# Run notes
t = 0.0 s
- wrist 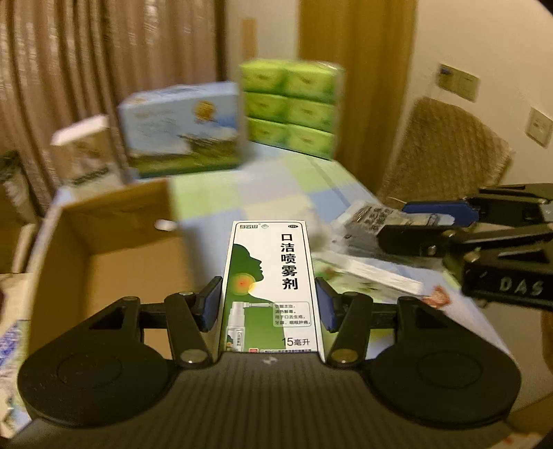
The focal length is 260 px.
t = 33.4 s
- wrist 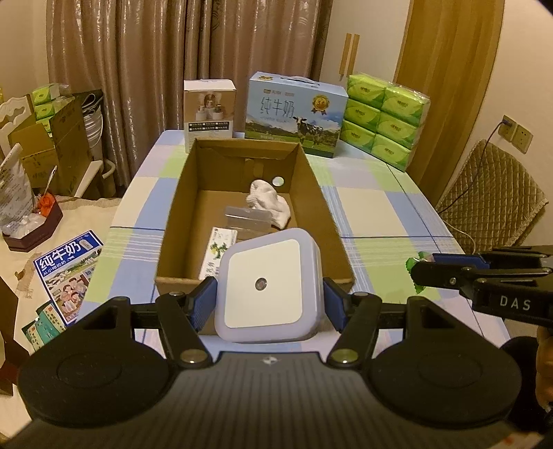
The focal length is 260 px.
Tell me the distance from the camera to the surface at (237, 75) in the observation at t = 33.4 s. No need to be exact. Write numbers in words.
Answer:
one hundred thirty-seven centimetres
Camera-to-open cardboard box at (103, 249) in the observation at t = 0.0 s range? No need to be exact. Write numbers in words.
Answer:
forty-one centimetres
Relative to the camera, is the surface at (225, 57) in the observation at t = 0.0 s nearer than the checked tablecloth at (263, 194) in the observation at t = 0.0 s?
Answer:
no
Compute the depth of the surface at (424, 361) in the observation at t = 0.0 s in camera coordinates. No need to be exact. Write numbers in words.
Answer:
five centimetres
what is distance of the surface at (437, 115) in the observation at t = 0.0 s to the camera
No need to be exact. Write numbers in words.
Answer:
sixty-nine centimetres
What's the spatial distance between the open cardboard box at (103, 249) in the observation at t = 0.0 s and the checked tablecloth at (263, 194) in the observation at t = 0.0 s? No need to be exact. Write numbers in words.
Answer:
thirty-six centimetres
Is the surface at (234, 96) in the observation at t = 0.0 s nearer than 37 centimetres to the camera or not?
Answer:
no
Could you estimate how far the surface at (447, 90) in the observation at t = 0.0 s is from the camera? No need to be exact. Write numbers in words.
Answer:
sixty-six centimetres
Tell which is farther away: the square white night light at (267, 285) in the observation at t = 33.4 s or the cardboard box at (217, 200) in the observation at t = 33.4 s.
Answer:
the cardboard box
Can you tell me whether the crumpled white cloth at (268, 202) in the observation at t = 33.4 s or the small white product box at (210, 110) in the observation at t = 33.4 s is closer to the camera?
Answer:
the crumpled white cloth
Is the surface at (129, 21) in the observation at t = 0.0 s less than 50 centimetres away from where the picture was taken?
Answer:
no
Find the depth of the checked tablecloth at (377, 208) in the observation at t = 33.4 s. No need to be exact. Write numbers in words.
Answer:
fifty-nine centimetres
